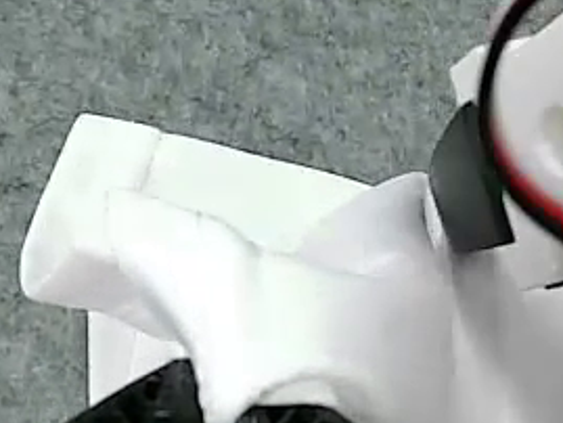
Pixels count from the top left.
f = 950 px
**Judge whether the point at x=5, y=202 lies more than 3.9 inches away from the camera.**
Yes.

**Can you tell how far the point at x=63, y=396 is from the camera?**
7.9 inches.

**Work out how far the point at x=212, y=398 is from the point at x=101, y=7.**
5.6 inches.

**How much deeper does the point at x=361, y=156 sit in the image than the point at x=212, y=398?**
4.3 inches.

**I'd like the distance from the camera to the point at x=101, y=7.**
9.6 inches.

